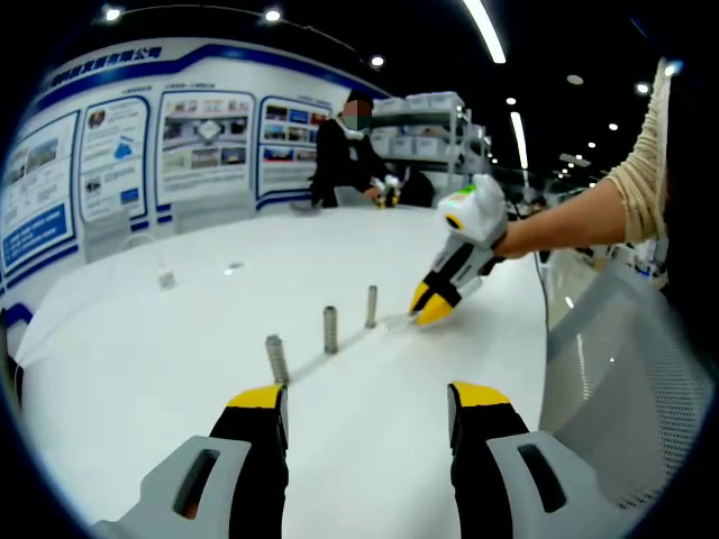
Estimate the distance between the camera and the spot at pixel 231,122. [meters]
Roughly 1.59 m from the viewpoint.
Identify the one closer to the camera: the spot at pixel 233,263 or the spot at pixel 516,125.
Going with the spot at pixel 233,263.
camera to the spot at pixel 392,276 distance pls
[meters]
Estimated at 0.48 m.
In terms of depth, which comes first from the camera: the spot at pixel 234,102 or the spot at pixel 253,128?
the spot at pixel 234,102
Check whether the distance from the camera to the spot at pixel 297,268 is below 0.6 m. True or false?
True.
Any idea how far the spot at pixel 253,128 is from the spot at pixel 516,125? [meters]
Close to 4.69 m.
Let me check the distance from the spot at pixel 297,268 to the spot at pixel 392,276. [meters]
About 0.20 m.
